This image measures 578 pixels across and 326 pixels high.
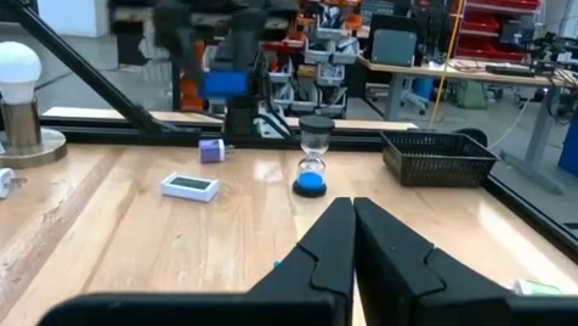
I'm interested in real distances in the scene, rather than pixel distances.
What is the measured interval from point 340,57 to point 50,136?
69.28 inches

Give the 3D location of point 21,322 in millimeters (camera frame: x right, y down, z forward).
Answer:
(-196, 117, 306)

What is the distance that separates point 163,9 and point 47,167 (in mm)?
316

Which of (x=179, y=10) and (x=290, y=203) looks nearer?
(x=179, y=10)

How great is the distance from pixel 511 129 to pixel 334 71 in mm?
2212

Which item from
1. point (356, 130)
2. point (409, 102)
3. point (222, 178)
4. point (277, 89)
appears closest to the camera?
point (222, 178)

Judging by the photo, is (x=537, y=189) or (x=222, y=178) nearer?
(x=222, y=178)

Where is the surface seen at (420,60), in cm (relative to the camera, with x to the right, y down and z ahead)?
(76.8, -59.7, 222.3)

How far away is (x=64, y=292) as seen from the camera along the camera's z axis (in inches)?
13.24

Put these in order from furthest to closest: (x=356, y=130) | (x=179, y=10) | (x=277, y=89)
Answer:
(x=277, y=89)
(x=356, y=130)
(x=179, y=10)

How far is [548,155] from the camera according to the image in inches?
126.89

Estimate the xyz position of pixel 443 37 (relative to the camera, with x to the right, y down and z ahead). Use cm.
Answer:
(141.7, -114.8, 346.7)

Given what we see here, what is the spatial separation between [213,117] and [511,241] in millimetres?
542

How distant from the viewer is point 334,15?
6.886ft

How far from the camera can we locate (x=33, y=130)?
546mm

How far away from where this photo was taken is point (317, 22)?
6.877 feet

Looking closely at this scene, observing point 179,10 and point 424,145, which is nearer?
point 179,10

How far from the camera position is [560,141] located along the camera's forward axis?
130.58 inches

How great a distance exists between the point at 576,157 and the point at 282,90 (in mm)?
2324

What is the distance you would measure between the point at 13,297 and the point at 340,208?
33.9cm

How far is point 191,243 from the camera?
0.41 m

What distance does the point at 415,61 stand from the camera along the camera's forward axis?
2.21m

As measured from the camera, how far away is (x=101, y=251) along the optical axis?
1.277ft
